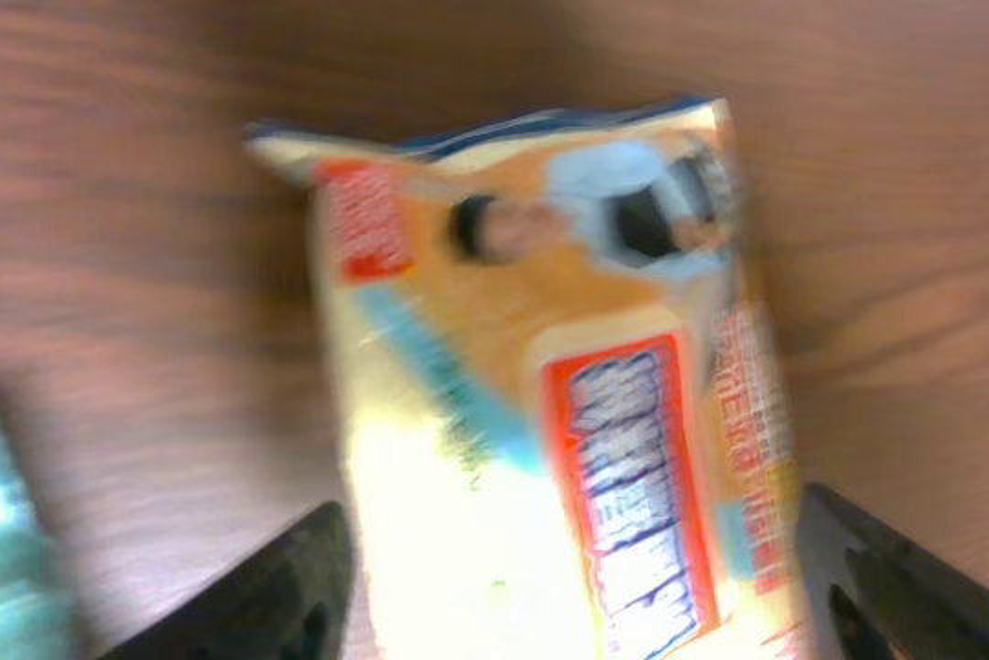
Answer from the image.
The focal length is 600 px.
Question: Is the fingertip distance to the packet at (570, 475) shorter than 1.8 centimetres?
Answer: No.

